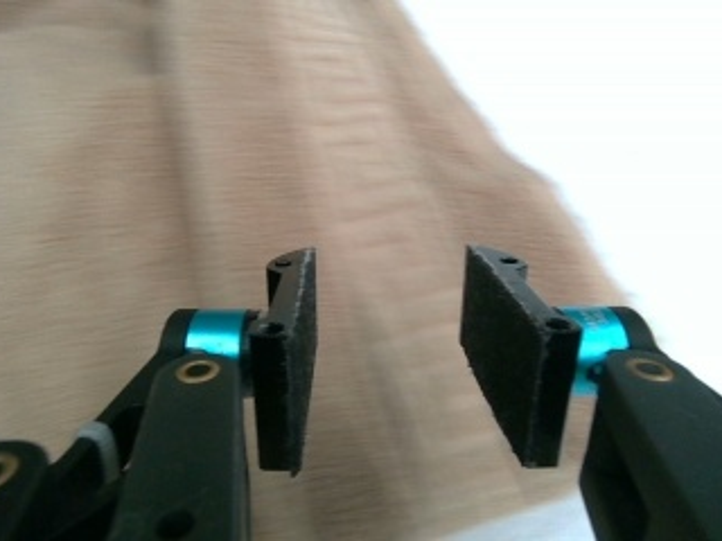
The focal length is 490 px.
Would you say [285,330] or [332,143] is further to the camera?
[332,143]

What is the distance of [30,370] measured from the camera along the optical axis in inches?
6.55

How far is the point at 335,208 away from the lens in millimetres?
215

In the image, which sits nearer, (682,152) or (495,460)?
(495,460)

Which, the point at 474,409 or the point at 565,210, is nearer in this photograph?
the point at 474,409

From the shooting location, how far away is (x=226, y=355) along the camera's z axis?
77 mm

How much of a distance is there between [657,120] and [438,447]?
193 millimetres

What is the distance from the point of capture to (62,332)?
0.572 feet

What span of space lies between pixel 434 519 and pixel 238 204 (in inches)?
5.71

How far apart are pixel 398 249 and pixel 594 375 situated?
0.13m

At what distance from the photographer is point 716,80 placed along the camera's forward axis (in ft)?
0.84

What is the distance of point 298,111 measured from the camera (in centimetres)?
24.2

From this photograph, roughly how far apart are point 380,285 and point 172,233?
89mm

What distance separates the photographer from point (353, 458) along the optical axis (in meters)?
0.17

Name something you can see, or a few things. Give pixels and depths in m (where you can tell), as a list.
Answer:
- mat [377, 201]: 0.217 m
- towel [120, 192]

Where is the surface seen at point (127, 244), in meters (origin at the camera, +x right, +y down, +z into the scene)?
(-0.096, -0.011, 0.196)

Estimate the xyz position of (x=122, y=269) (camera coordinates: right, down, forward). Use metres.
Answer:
(-0.095, 0.000, 0.191)

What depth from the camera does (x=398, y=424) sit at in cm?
17.1
